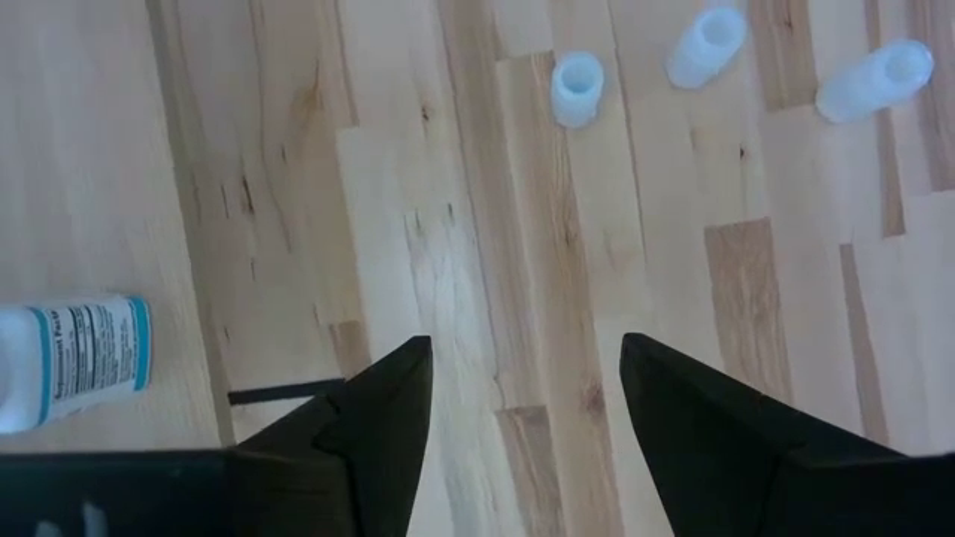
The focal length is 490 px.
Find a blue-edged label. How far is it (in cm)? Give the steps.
Location: (73, 358)
Endpoints: (40, 362), (152, 352)
Size in the image = sqrt((152 - 40)^2 + (362 - 352)^2) = 112 px
Real size: about 5.0 cm
Depth = focal length * real size / size in the image = 490 * 5.0 / 112 = 21.9 cm
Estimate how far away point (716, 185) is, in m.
0.35
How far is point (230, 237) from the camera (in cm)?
39.3
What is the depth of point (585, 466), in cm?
37.1
